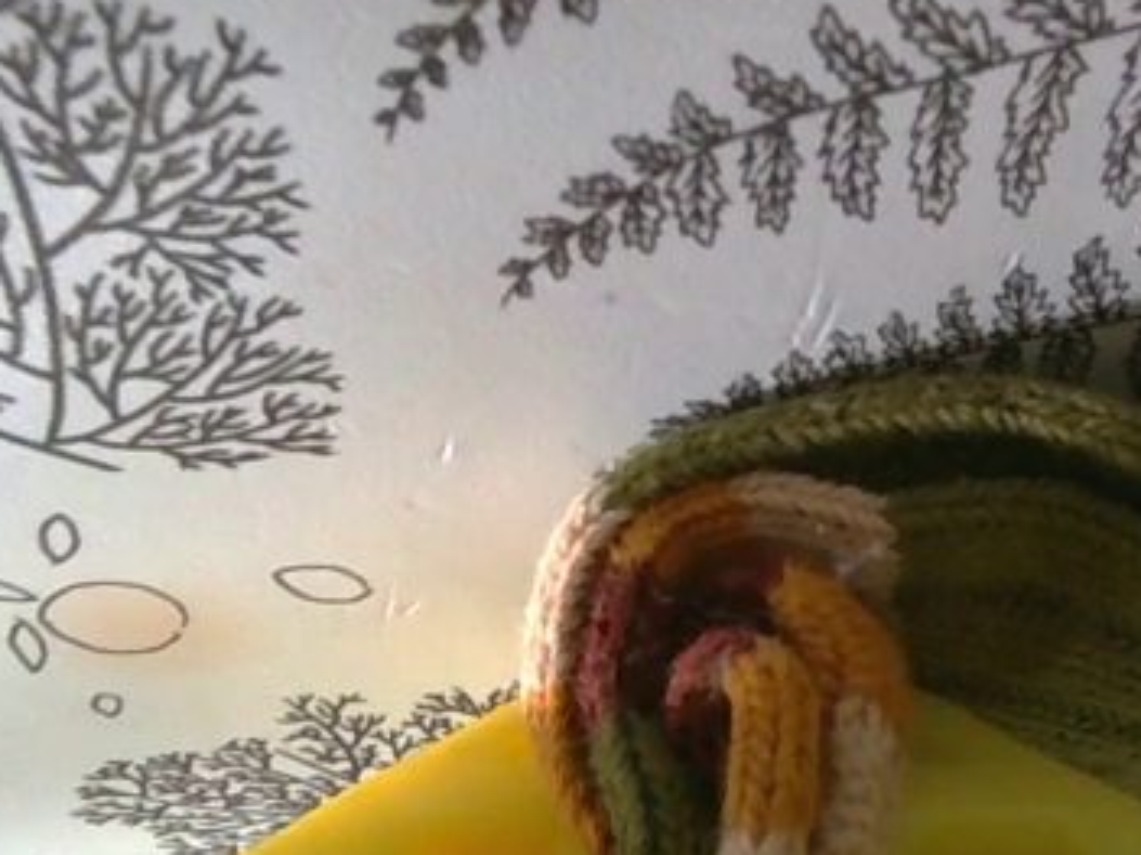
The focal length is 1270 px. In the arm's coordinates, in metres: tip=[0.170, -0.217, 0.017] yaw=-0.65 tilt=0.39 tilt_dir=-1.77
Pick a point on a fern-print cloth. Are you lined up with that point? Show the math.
Fern-print cloth: pixel (339, 14)
Where the gripper would land: (720, 653)
Offset right in the image ≈ -0.016 m
Offset up in the image ≈ 0.061 m
Image right, in the arm's axes = (cos(yaw), sin(yaw)) = (cos(-0.65), sin(-0.65)) = (0.796, -0.605)
Image up, in the arm's axes = (-sin(yaw), cos(yaw)) = (0.605, 0.796)
Move = offset right × image right + offset up × image up = -0.016 × (0.796, -0.605) + 0.061 × (0.605, 0.796) = (0.024, 0.058) m
Target = tip + move = (0.170, -0.217) + (0.024, 0.058) = (0.194, -0.159) m
Distance to move = √(0.024² + 0.058²) = 0.063 m
Lined up (within 0.02 m)? 0.063 ≥ 0.02, so no
